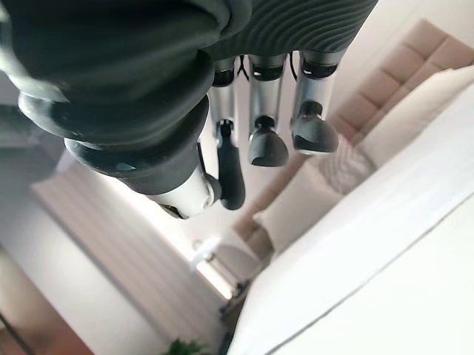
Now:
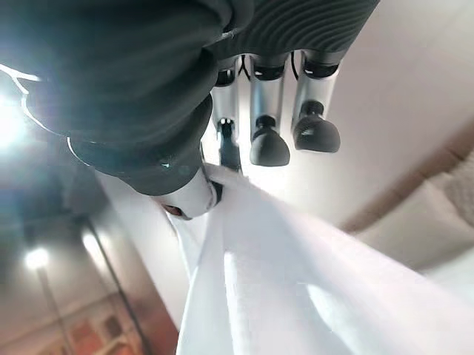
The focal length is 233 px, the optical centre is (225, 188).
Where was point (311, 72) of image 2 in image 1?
on the gripper
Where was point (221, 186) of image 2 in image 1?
moved
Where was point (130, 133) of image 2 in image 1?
on the gripper
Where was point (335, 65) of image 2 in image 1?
on the gripper
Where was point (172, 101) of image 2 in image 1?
on the gripper
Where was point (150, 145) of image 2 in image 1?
on the gripper
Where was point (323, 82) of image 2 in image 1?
on the gripper
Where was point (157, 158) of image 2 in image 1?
on the gripper
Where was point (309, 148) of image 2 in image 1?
on the gripper
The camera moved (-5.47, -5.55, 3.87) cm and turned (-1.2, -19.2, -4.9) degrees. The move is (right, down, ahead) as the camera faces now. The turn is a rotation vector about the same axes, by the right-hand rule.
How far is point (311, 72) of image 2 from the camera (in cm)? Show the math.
Same point in image 1: it moves with the camera, so can't triangulate
Estimated depth: about 12.1 cm
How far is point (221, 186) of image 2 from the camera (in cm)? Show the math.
Same point in image 1: it moved, so can't triangulate
Estimated depth: about 13.8 cm
